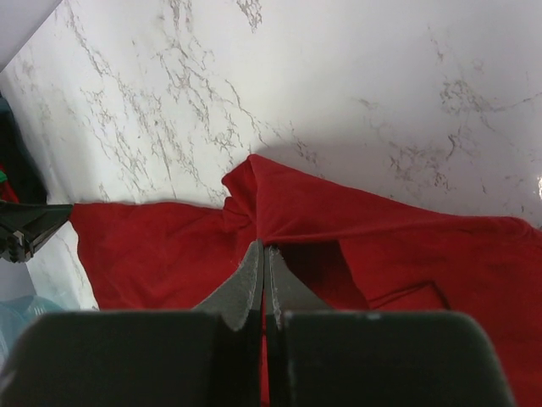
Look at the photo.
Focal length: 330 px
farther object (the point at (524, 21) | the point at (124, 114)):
the point at (124, 114)
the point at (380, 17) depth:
20.0 centimeters
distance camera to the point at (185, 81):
30.7 centimeters
